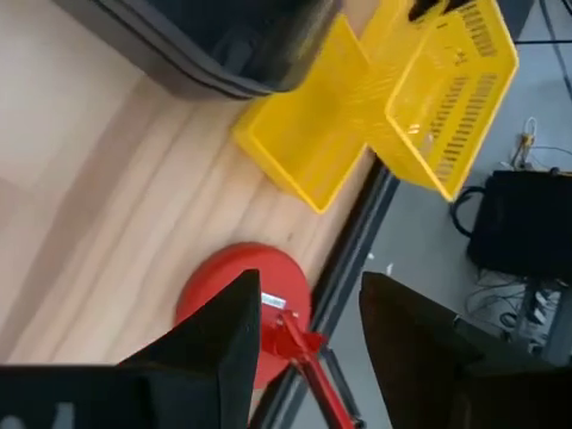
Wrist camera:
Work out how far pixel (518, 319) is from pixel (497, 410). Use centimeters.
292.9 cm.
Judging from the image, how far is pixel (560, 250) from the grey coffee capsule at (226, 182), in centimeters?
I can't find the grey coffee capsule in this picture.
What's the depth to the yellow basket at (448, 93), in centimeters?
38.3 cm.
